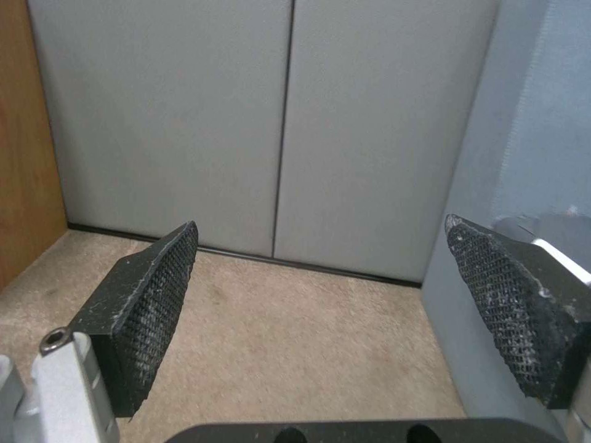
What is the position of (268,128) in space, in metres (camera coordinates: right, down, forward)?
(-0.063, -0.167, 0.701)

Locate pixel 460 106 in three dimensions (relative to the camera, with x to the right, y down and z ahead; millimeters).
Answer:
(367, -195, 659)

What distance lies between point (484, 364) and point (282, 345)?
37.8 cm

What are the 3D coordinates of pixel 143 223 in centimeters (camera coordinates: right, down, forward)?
(-41.4, 0.0, 80.6)

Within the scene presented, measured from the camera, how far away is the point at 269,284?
2.494 feet

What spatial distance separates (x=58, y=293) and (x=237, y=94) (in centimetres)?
51.1

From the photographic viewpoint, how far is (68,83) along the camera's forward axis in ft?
2.251

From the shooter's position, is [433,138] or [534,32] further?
[433,138]

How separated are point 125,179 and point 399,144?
686mm

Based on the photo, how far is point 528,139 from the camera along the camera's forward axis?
513mm

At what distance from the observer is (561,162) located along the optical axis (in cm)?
51.4

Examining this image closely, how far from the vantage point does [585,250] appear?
1.237 ft

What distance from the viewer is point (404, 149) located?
2.297 feet

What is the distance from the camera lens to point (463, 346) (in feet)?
1.950

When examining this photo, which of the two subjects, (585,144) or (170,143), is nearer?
(585,144)

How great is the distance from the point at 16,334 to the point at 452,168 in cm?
94.7

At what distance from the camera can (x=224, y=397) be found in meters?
0.523

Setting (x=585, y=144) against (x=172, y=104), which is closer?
(x=585, y=144)

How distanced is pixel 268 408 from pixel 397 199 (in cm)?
47.4

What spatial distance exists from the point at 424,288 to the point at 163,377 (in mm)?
640

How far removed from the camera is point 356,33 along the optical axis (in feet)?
2.038
